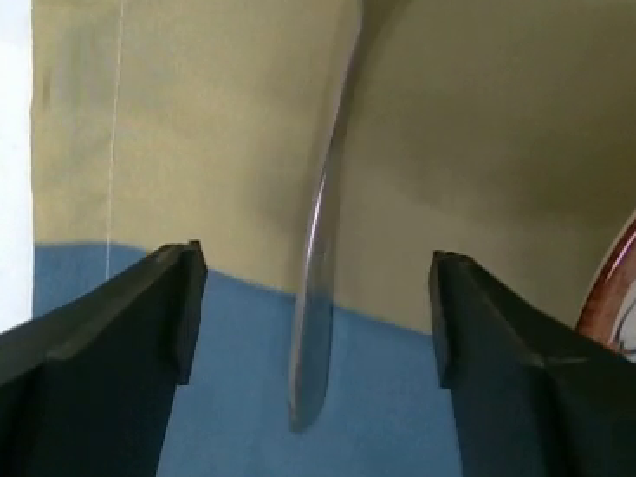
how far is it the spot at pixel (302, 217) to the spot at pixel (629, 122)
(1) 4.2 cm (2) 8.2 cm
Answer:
(2) 8.2 cm
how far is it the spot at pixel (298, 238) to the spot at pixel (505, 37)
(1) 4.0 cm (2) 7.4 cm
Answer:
(2) 7.4 cm
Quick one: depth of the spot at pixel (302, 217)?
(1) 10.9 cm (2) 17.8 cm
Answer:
(2) 17.8 cm
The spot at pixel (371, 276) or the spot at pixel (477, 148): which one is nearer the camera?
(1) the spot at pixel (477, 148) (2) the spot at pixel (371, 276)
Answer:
(1) the spot at pixel (477, 148)
